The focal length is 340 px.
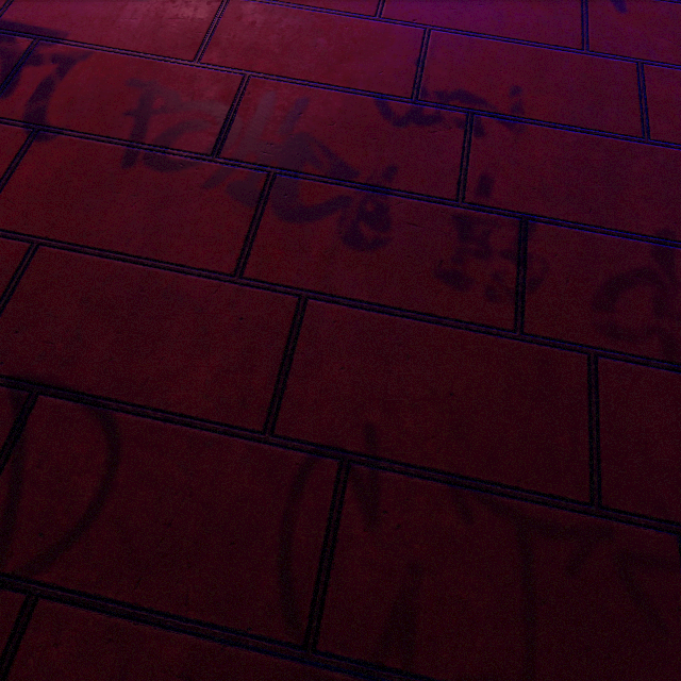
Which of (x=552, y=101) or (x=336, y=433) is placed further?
(x=552, y=101)

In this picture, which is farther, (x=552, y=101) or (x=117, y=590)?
(x=552, y=101)

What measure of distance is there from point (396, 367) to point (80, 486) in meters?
1.01

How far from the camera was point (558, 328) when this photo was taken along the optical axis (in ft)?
3.86

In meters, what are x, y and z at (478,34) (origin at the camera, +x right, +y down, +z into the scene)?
(0.66, -1.47, 1.63)

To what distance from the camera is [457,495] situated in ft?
3.30

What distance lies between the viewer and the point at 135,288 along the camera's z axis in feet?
3.91

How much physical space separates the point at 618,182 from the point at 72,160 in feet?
7.20

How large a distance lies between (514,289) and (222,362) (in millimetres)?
1045

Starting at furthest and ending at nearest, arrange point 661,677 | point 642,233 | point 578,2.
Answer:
point 578,2 → point 642,233 → point 661,677

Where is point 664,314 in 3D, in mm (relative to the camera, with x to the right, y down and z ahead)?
(1142, -92, 1200)

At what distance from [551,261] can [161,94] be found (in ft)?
5.75

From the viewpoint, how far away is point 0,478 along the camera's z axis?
1.00 metres

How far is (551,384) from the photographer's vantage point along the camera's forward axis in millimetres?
1115

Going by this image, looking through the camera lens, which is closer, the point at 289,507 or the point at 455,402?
the point at 289,507

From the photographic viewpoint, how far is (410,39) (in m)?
1.61

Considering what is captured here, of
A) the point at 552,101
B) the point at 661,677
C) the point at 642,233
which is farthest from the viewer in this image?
the point at 552,101

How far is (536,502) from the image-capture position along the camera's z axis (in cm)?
100

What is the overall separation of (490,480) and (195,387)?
3.13 feet

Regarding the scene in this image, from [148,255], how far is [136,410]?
553 mm

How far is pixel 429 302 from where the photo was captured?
120cm

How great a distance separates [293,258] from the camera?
1241 mm

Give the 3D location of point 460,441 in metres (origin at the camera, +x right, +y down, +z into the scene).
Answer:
(0.37, 0.31, 1.05)
